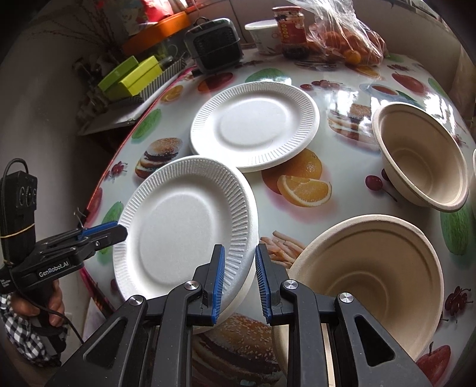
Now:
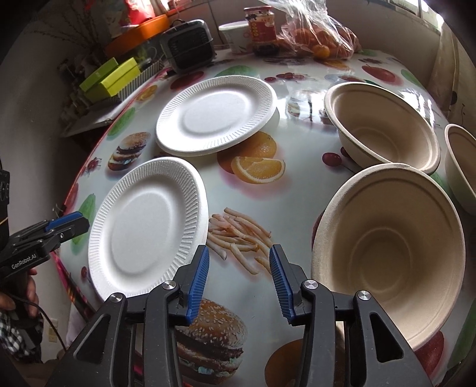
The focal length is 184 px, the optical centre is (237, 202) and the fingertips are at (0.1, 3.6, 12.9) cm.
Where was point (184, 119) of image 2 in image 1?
[221, 128]
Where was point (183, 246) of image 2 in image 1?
[232, 260]
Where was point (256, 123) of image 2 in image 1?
[301, 139]
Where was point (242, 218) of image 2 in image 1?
[292, 243]
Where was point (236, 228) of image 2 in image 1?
[286, 252]
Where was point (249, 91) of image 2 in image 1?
[288, 100]
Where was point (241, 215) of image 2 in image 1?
[290, 239]
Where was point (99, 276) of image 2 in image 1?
[127, 284]
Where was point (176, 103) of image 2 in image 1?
[210, 109]
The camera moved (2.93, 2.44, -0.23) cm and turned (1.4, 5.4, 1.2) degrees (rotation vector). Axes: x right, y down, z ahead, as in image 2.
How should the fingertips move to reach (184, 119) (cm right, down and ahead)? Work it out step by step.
Match in image 1: (221, 128)
Lens distortion: too large to triangulate
Depth ≈ 24.1 cm
Right of the camera ≈ -7.8 cm
Down from the camera ≈ -12.2 cm
Offset = (right, down, depth) - fingertips = (-7.8, -12.2, 24.1) - (0.1, 3.6, 12.9) = (-7.9, -15.8, 11.2) cm
Between the fingers? no
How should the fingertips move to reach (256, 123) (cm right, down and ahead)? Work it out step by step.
Match in image 1: (301, 139)
Lens distortion: too large to triangulate
Depth ≈ 19.3 cm
Right of the camera ≈ 2.1 cm
Down from the camera ≈ -8.9 cm
Offset = (right, down, depth) - fingertips = (2.1, -8.9, 19.3) - (0.1, 3.6, 12.9) = (2.0, -12.5, 6.4) cm
Between the fingers? no
